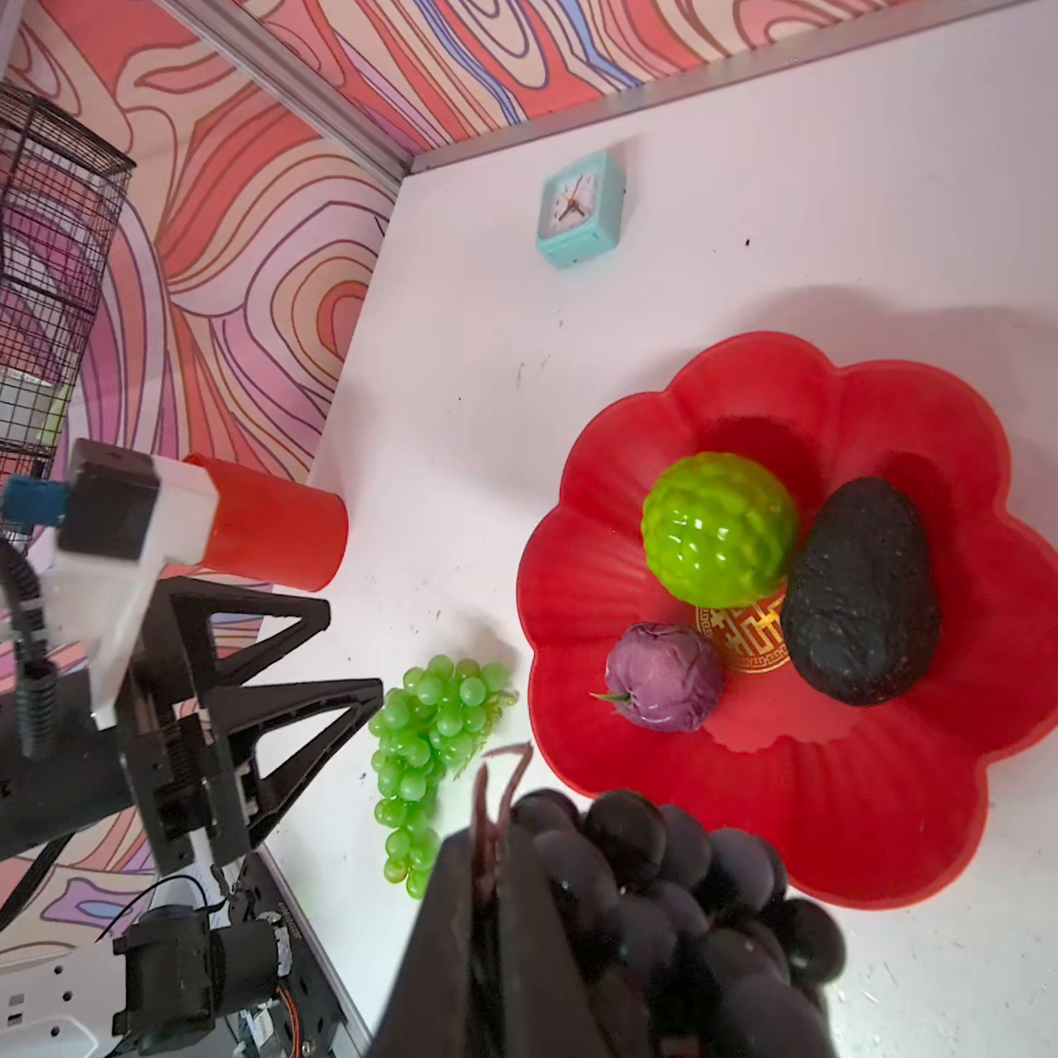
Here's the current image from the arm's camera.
Q1. Tell me the distance from the viewpoint to the fruit bowl.
(A) 0.496 m
(B) 0.263 m
(C) 0.934 m
A1. B

Q2. I need the width of the small purple fruit.
(A) 0.103 m
(B) 0.321 m
(C) 0.182 m
(D) 0.058 m
A2. D

